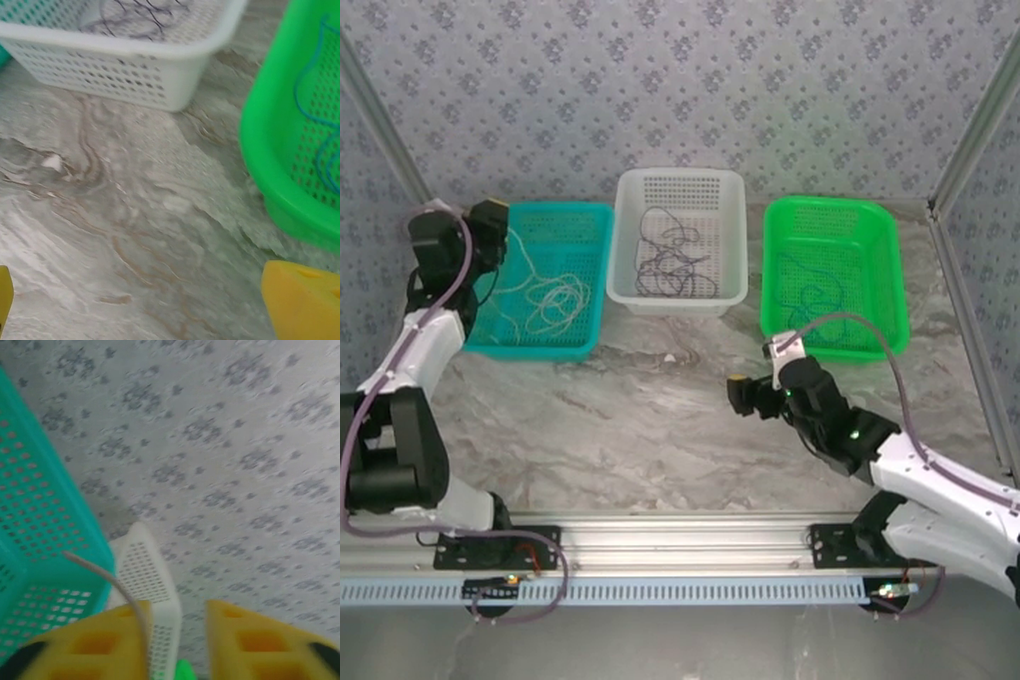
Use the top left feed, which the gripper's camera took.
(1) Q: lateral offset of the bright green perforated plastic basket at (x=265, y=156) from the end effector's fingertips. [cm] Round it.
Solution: Best guess: 7 cm to the right.
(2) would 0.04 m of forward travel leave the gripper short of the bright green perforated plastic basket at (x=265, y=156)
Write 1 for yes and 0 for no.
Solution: 1
